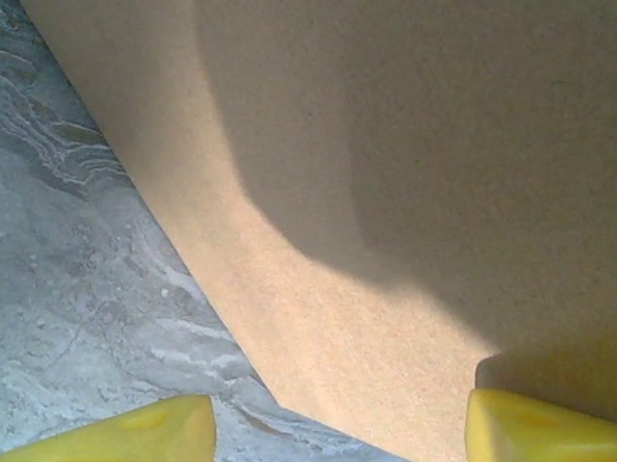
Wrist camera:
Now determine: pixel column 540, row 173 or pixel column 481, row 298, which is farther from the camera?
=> Pixel column 481, row 298
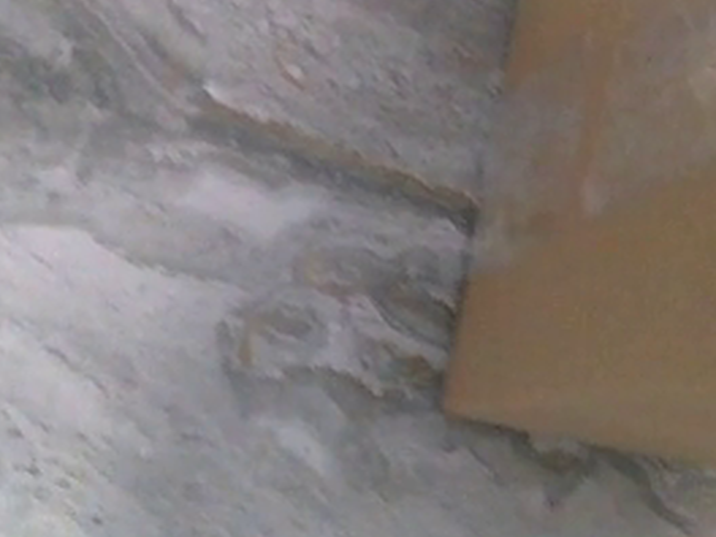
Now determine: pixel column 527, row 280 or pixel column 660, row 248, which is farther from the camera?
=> Pixel column 527, row 280
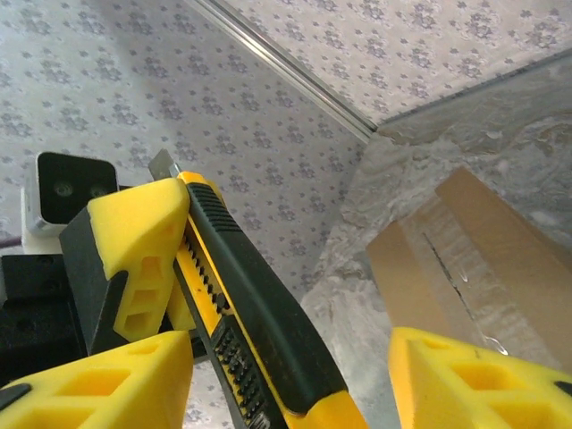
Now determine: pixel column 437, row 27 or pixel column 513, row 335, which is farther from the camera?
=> Pixel column 437, row 27
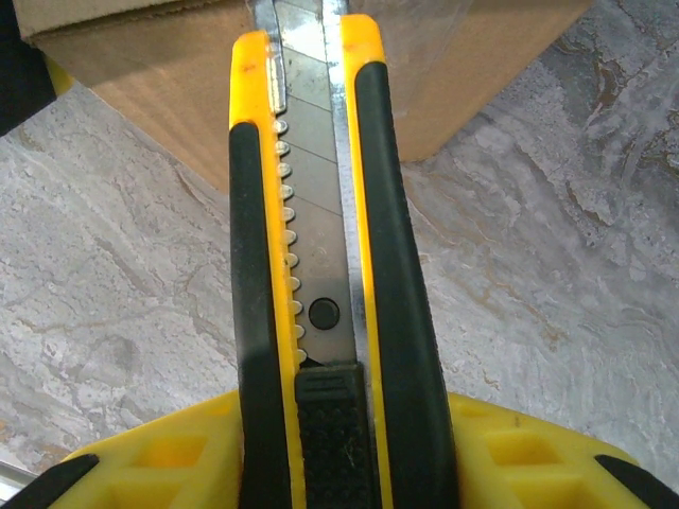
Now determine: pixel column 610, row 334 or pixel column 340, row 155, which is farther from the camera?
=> Pixel column 610, row 334
